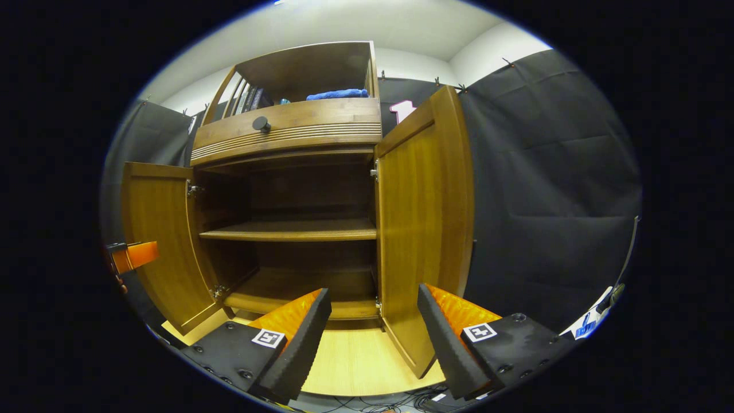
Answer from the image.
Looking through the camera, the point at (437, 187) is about 18.0cm away.
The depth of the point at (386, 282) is 39.8cm.
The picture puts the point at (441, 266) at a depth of 17.8cm.
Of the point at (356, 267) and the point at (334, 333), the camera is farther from the point at (356, 267).
